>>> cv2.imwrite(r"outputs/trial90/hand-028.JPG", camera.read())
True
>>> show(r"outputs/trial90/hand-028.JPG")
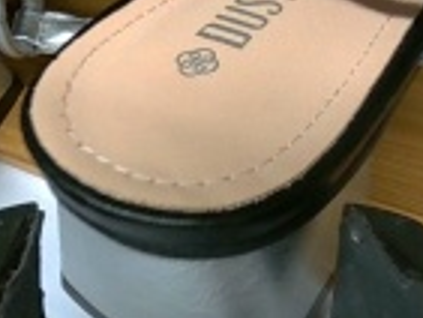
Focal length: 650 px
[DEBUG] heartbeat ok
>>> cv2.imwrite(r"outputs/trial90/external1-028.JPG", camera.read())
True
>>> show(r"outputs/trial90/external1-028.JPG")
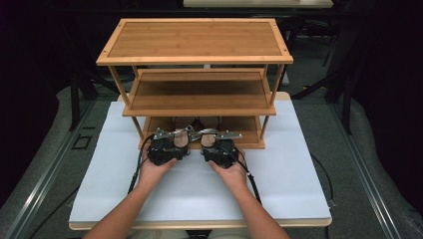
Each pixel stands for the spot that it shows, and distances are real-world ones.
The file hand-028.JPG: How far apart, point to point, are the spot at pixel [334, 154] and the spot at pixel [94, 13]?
Around 0.131 m.
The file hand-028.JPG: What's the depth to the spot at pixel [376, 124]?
Around 0.105 m.
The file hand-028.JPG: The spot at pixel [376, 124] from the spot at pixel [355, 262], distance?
Around 0.024 m.
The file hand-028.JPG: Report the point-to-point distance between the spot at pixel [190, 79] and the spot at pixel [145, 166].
Around 0.019 m.
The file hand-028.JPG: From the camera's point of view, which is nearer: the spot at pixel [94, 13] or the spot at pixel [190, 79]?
The spot at pixel [190, 79].
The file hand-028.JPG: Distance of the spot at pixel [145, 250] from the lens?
Around 0.093 m.
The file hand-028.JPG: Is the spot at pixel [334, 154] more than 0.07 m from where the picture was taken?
Yes.
